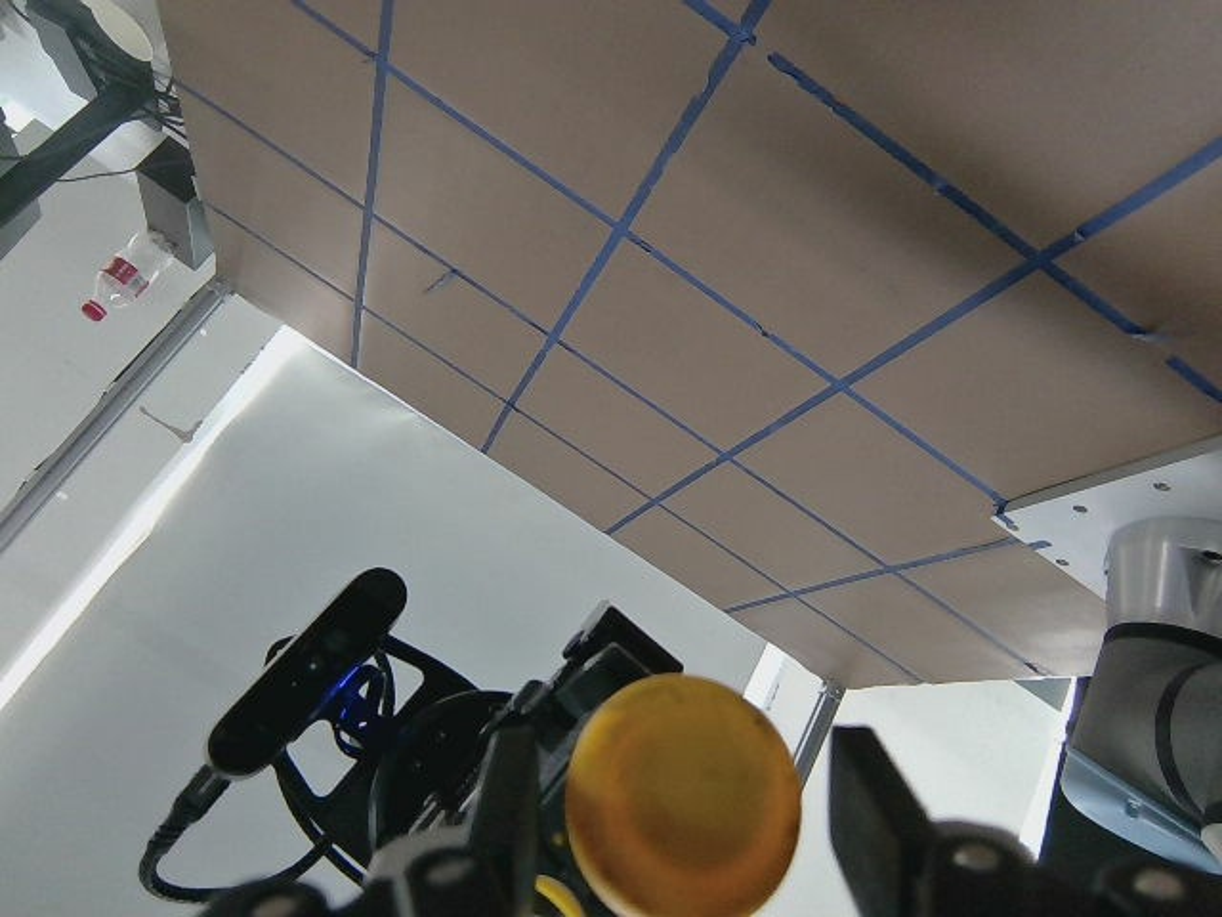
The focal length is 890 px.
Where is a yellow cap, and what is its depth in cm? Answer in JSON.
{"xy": [684, 791], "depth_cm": 13.7}
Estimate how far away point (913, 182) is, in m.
0.57
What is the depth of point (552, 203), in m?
0.78
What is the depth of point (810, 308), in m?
0.73
